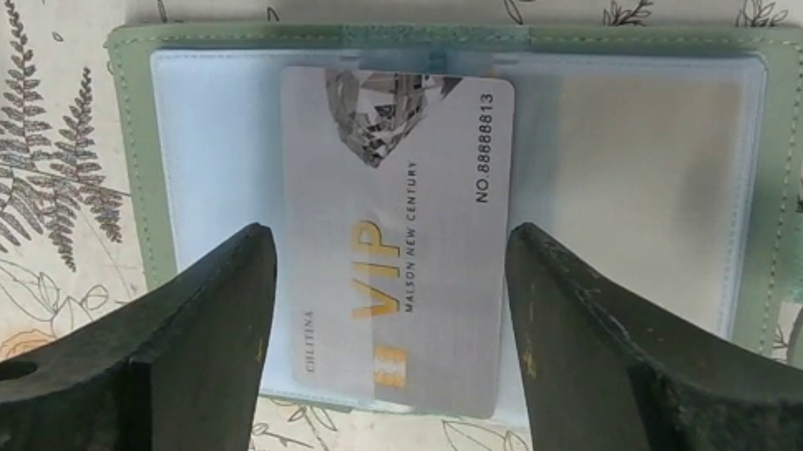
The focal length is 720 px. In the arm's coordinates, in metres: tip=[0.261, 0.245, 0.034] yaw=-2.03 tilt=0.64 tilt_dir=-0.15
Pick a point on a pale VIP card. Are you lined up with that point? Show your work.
Pale VIP card: at (399, 136)
Spot straight below the gripper: (413, 201)
Gap right in the image: about -0.003 m
Gap up in the image: about 0.017 m
Image right, in the arm's axes = (cos(yaw), sin(yaw)) = (cos(-2.03), sin(-2.03)) = (-0.443, -0.896)
Image up, in the arm's axes = (-sin(yaw), cos(yaw)) = (0.896, -0.443)
Move = gap right * image right + gap up * image up = -0.003 * (-0.443, -0.896) + 0.017 * (0.896, -0.443) = (0.017, -0.005) m
New position = tip + move = (0.261, 0.245) + (0.017, -0.005) = (0.278, 0.240) m
Distance to move = sqrt(0.017^2 + (-0.005)^2) = 0.018 m
Lined up (within 0.02 m)? 0.018 < 0.02, so yes
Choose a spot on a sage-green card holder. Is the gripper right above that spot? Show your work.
Sage-green card holder: at (657, 110)
Spot straight below the gripper: (413, 201)
Gap right in the image: about 0.054 m
Gap up in the image: about 0.023 m
Image right, in the arm's axes = (cos(yaw), sin(yaw)) = (cos(-2.03), sin(-2.03)) = (-0.443, -0.896)
Image up, in the arm's axes = (-sin(yaw), cos(yaw)) = (0.896, -0.443)
Move = gap right * image right + gap up * image up = 0.054 * (-0.443, -0.896) + 0.023 * (0.896, -0.443) = (-0.003, -0.059) m
New position = tip + move = (0.261, 0.245) + (-0.003, -0.059) = (0.258, 0.186) m
Distance to move = sqrt((-0.003)^2 + (-0.059)^2) = 0.059 m
Lined up (within 0.02 m)? 0.059 >= 0.02, so no
